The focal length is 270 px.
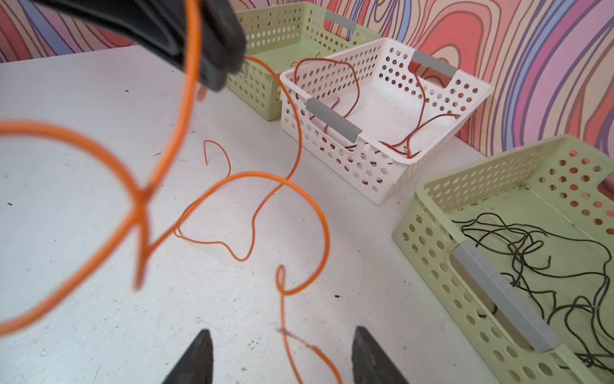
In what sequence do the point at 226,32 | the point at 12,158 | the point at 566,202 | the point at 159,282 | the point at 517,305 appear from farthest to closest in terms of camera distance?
the point at 566,202 > the point at 12,158 > the point at 159,282 > the point at 517,305 > the point at 226,32

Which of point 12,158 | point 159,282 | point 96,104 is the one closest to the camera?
point 159,282

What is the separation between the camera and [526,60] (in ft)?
1.463

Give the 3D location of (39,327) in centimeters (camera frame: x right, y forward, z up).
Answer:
(-22.4, 20.0, -10.6)

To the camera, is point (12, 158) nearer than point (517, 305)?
No

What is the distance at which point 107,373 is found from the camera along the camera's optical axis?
0.193 m

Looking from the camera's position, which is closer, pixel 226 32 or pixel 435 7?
pixel 226 32

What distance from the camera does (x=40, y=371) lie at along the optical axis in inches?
7.24

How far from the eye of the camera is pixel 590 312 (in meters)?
0.311

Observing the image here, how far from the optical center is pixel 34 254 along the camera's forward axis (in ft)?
0.761

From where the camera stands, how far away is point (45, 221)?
9.98 inches

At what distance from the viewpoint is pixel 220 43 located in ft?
0.197

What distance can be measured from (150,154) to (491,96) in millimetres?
555

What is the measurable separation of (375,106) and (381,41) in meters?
0.116

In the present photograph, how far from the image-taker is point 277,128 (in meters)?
0.427

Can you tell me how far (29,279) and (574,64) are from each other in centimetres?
69.2

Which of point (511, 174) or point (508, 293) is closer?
point (508, 293)

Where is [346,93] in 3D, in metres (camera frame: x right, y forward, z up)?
(0.073, 0.527, 0.178)

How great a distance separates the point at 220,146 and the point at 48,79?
0.325m

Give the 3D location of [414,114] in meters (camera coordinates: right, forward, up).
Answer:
(0.195, 0.523, 0.137)

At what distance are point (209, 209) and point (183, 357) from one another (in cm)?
24.4

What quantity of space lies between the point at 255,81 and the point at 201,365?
391 mm

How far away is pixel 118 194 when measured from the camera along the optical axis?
0.958ft
